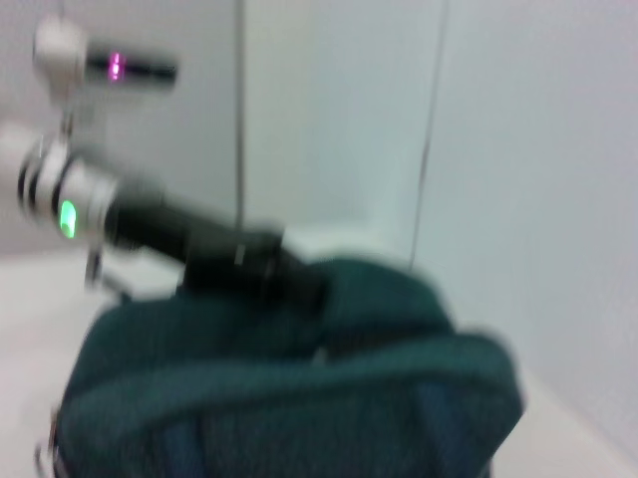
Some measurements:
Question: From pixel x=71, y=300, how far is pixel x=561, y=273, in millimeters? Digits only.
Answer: 487

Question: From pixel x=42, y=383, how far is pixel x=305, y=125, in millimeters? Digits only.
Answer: 647

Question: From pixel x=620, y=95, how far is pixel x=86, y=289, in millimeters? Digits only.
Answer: 545

